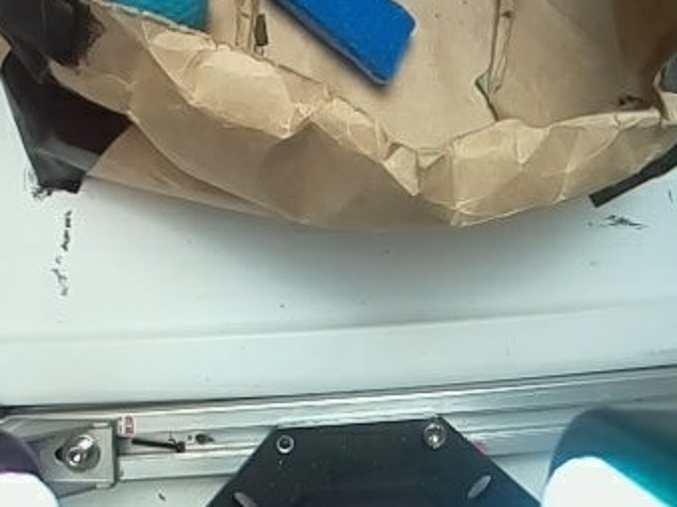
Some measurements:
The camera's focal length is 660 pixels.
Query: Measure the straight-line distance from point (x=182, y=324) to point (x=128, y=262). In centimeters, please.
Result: 3.2
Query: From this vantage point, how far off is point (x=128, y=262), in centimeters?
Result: 25.1
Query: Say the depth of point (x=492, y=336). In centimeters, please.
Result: 26.1
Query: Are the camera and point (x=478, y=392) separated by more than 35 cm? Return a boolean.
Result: false
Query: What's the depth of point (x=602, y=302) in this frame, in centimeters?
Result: 26.6
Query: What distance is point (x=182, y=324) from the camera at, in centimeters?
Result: 25.2
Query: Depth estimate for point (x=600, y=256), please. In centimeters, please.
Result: 26.6
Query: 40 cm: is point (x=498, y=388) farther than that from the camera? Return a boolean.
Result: false
